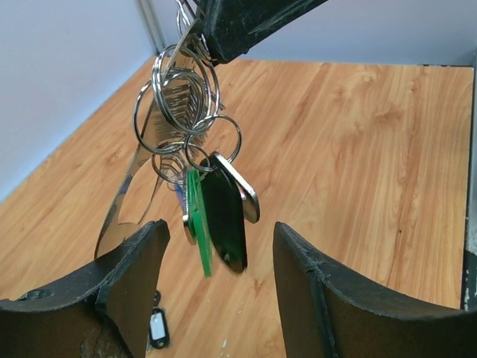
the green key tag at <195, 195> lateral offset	8 mm to the left
